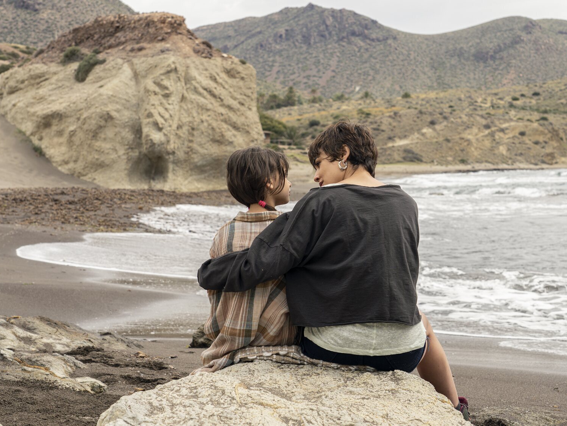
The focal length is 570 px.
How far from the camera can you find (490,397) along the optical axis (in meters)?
3.69

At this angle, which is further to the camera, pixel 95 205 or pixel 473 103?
pixel 473 103

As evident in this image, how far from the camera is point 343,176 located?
257cm

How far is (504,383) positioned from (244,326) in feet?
8.04

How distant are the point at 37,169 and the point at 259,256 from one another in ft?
66.2

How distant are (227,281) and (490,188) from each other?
29.8 meters

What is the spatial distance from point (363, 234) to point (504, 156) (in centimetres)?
5704

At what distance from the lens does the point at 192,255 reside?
967 cm

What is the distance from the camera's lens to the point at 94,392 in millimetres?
3111

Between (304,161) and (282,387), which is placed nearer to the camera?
(282,387)

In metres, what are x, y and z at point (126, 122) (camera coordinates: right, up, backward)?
(-5.76, 3.32, -21.20)

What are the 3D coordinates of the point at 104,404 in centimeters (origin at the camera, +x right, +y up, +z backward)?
(-89, -96, -289)

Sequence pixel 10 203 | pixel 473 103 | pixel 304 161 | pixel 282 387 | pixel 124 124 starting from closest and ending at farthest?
pixel 282 387
pixel 10 203
pixel 124 124
pixel 304 161
pixel 473 103

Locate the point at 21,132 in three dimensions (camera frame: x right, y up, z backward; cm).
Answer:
(-981, 302, -2187)

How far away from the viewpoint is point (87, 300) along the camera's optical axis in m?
6.24

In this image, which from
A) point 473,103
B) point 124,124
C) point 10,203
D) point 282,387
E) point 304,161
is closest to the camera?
point 282,387

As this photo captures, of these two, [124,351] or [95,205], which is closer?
[124,351]

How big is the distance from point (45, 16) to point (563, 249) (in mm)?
63475

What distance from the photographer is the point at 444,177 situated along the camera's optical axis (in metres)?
39.9

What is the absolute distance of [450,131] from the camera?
5566 cm

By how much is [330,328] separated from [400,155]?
1958 inches

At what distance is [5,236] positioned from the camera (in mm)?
9589

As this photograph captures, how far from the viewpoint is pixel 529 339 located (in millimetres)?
5488
